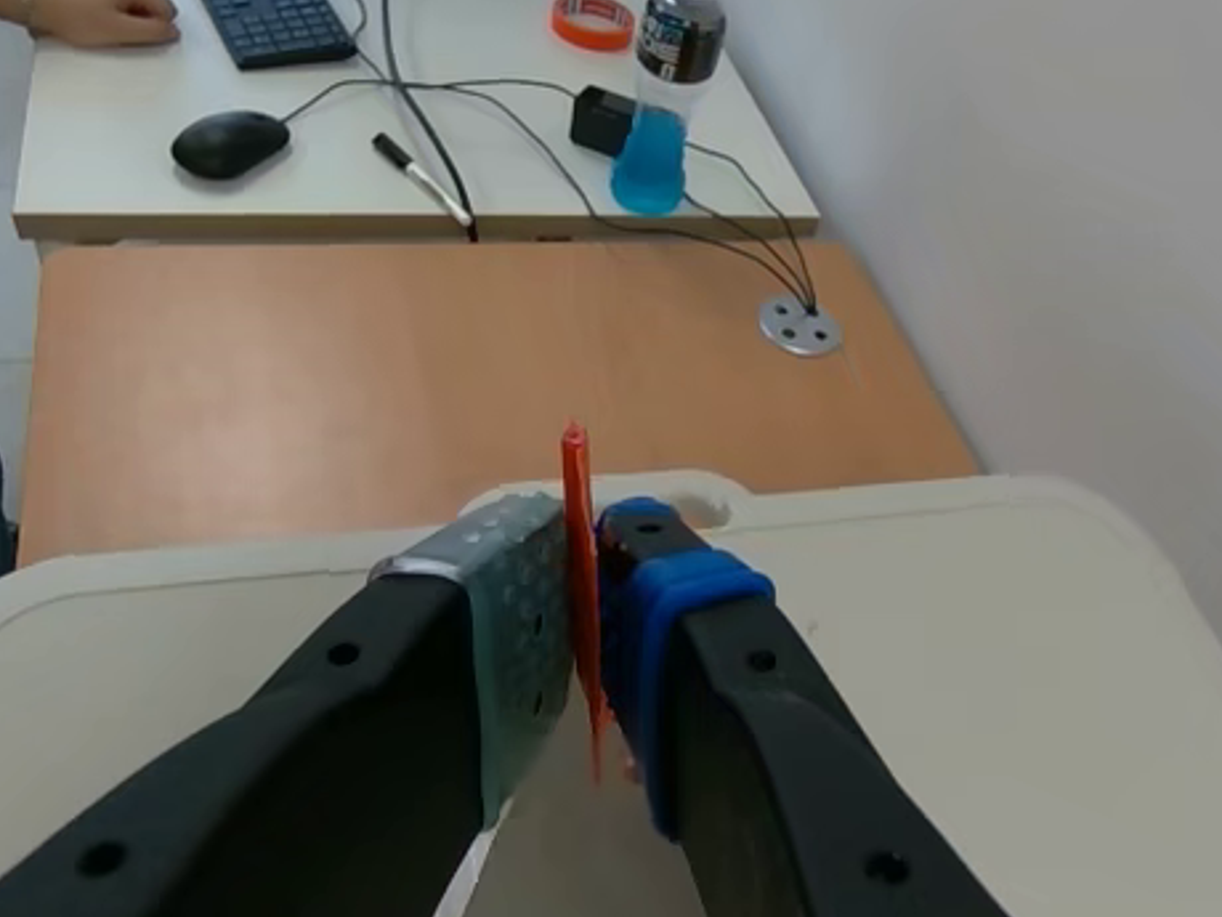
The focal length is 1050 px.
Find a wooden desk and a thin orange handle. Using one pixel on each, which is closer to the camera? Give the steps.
Wooden desk: at (349, 386), depth: about 76.2 cm
Thin orange handle: at (577, 564), depth: about 12.5 cm
Compare the depths: 12.5 < 76.2
Closer: thin orange handle
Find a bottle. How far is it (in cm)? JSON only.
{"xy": [662, 83], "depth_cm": 88.2}
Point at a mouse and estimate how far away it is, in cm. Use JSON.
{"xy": [232, 142], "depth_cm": 85.5}
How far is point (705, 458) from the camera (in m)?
0.80
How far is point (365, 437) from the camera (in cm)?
73.7
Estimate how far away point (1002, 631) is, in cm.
47.5
